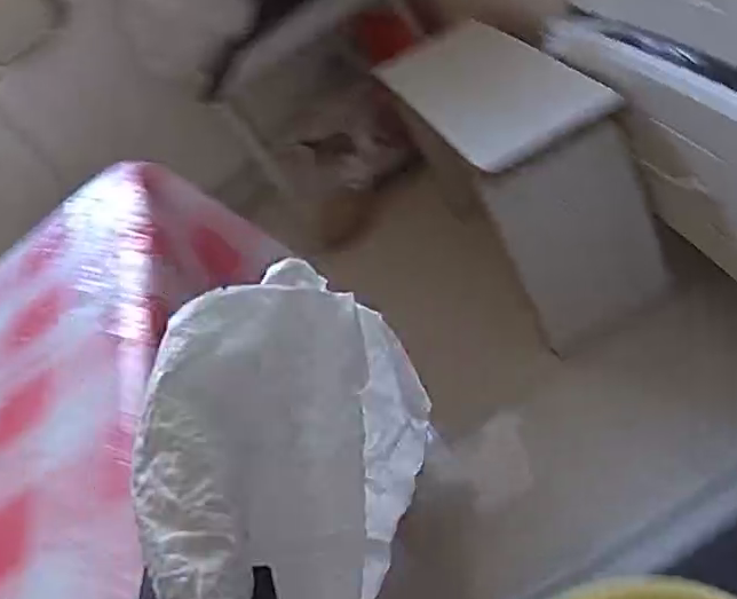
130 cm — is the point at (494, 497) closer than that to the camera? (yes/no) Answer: Yes
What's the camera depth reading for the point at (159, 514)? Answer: 10.3 cm
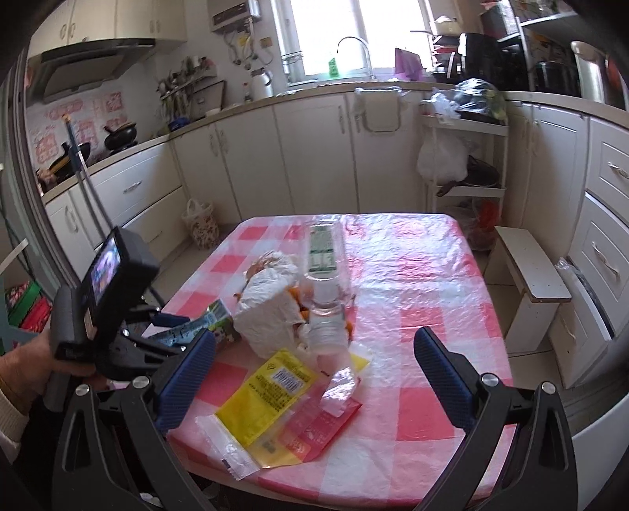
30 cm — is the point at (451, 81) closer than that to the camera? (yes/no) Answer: No
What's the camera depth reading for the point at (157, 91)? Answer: 132.5 cm
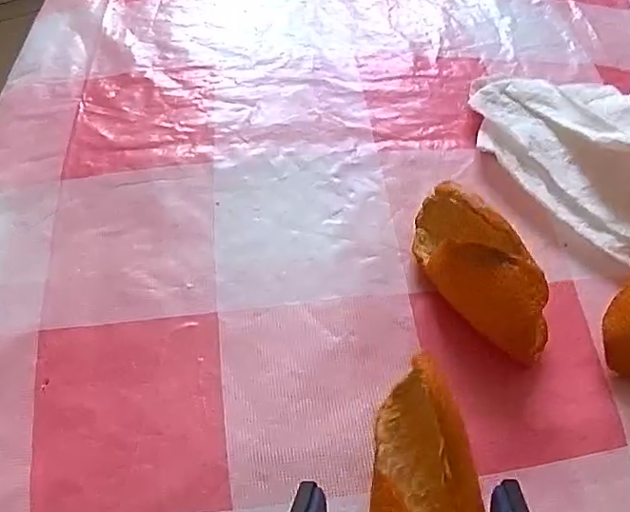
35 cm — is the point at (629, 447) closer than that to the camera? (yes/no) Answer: Yes
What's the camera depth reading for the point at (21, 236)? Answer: 17.9 cm
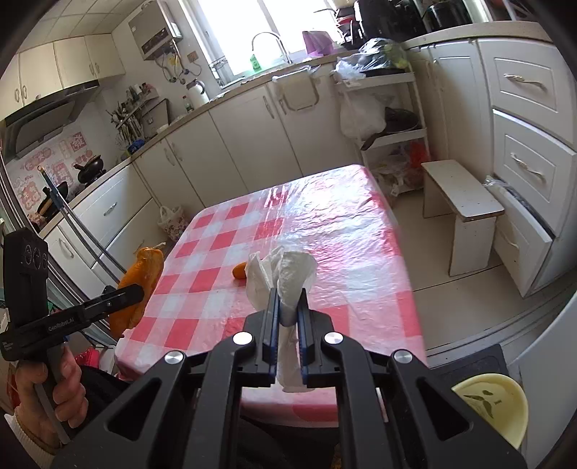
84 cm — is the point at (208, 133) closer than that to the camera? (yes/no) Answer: No
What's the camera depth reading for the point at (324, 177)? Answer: 51.1 cm
